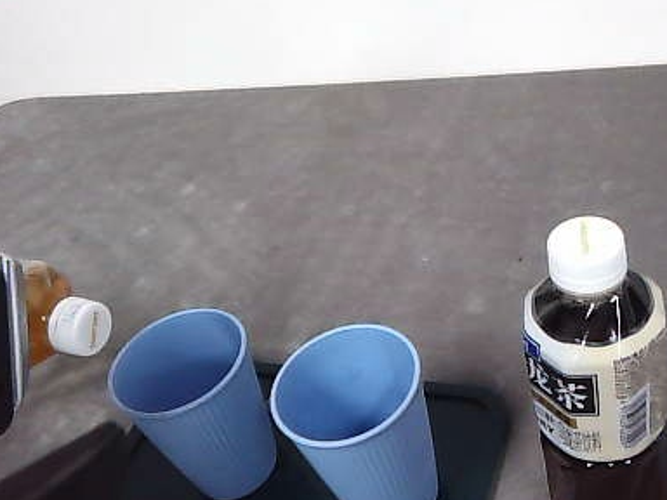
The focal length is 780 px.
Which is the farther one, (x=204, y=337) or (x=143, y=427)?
(x=204, y=337)

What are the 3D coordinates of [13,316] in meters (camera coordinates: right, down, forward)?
(-0.129, 0.027, 0.329)

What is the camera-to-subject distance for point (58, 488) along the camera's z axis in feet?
0.339

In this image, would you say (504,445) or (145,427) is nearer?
(145,427)

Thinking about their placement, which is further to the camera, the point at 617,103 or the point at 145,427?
the point at 617,103

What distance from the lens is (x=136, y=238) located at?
77.1cm

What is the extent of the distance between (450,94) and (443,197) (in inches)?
6.72

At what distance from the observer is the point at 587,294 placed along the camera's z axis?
0.999 feet

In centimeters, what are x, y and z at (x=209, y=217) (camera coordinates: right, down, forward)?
(-11.8, -3.1, 76.3)

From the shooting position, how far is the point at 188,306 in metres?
0.675

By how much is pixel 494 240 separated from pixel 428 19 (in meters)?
0.294

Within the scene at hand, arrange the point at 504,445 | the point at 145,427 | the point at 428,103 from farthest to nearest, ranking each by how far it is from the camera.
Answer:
the point at 428,103 → the point at 504,445 → the point at 145,427

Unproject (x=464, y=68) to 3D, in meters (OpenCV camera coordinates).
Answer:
(0.140, -0.194, 0.830)

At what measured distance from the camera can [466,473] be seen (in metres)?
0.472

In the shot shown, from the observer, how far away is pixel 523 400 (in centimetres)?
50.5

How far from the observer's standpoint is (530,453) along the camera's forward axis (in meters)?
0.474

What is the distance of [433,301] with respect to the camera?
59.7 centimetres

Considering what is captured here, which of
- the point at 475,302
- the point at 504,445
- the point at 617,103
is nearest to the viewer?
the point at 504,445

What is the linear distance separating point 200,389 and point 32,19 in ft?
2.165

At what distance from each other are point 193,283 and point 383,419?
0.917 ft

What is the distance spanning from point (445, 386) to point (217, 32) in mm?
551

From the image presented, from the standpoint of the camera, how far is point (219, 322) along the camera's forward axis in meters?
0.489

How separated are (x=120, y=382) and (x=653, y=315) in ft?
1.001
